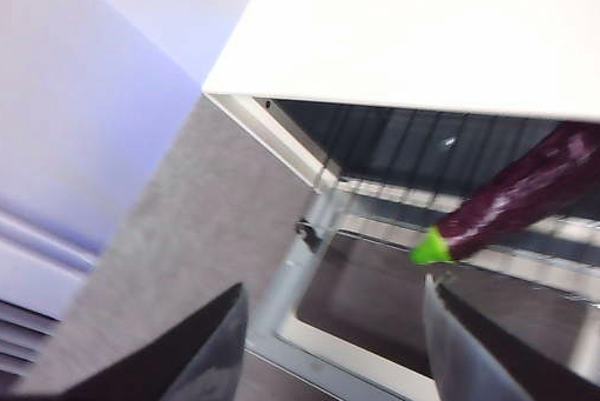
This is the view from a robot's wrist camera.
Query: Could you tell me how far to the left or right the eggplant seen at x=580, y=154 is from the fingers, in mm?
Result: 136 mm right, more or less.
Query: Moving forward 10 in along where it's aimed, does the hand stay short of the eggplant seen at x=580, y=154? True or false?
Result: false
